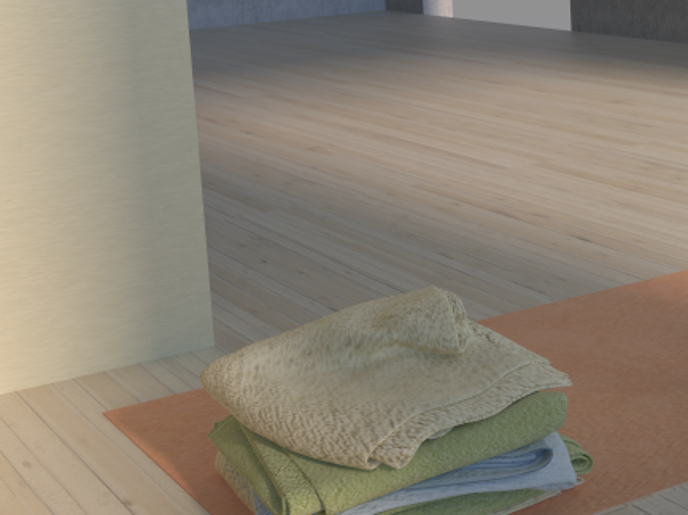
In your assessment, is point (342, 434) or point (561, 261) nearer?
point (342, 434)

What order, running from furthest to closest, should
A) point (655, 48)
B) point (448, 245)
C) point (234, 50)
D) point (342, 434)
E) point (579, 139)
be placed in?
1. point (234, 50)
2. point (655, 48)
3. point (579, 139)
4. point (448, 245)
5. point (342, 434)

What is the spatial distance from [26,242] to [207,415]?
0.41 meters

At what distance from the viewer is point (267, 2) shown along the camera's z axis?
316 inches

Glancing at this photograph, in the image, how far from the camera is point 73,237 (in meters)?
2.29

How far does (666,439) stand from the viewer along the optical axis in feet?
6.21

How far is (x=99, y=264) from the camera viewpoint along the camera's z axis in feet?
7.60

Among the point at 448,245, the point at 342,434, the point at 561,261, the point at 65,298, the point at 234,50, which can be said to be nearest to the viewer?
the point at 342,434

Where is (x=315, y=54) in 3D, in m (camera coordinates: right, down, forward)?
(-0.13, -0.91, 6.37)

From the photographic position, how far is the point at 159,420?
6.96 feet

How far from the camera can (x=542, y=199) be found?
331 cm

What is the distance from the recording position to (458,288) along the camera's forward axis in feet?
8.71

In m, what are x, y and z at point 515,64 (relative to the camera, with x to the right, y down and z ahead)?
(0.69, -0.78, 5.65)

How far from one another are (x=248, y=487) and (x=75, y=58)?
31.1 inches

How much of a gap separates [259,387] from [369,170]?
81.2 inches

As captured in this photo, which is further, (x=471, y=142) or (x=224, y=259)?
(x=471, y=142)

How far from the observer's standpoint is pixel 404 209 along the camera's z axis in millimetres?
3313

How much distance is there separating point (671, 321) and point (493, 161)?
148cm

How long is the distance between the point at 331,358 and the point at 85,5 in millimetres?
767

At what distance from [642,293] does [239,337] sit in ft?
2.37

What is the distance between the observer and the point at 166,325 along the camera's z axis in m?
2.39

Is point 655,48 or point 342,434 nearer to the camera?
point 342,434

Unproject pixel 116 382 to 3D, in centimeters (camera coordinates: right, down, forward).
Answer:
(-35, 19, 230)
